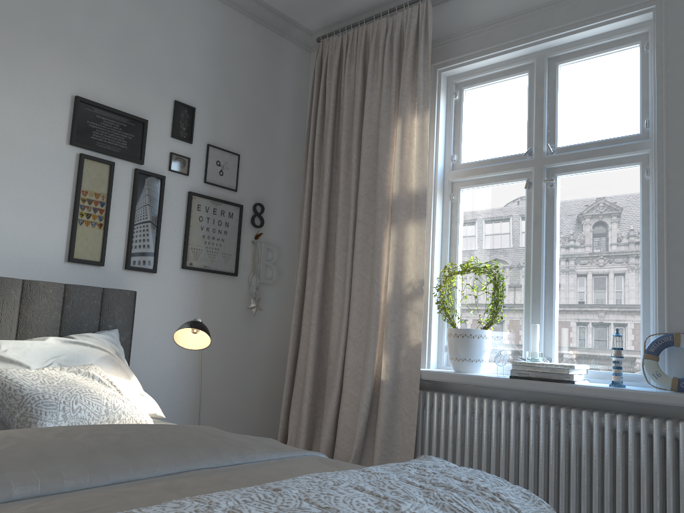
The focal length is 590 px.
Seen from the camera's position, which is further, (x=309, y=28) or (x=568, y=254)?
(x=309, y=28)

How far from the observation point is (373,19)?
10.9 feet

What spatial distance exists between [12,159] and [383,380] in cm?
192

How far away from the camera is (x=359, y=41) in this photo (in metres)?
3.35

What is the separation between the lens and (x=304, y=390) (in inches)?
123

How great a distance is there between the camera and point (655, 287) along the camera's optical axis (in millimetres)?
2395

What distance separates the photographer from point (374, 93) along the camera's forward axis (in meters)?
3.21

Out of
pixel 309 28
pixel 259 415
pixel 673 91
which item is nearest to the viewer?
pixel 673 91

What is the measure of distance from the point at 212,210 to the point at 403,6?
4.94ft

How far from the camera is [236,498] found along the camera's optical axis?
3.21ft

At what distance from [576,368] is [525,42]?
1585 mm

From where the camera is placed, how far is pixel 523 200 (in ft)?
9.67

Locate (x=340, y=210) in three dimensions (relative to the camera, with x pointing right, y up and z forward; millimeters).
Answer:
(-5, 314, 3241)

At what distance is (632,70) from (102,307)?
2.60 metres

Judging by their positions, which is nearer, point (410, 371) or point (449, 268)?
point (410, 371)

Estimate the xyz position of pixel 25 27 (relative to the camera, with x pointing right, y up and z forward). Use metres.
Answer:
(-1.37, 1.04, 2.56)

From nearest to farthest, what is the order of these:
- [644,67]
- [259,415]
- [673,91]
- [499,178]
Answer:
[673,91], [644,67], [499,178], [259,415]

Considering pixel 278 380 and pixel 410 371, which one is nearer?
pixel 410 371

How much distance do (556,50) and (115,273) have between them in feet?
7.82

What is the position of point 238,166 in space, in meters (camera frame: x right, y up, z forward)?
(-0.60, 0.58, 3.42)

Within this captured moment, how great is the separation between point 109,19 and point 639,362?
2.89 meters

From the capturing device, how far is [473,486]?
4.05 feet

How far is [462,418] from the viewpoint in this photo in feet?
8.97
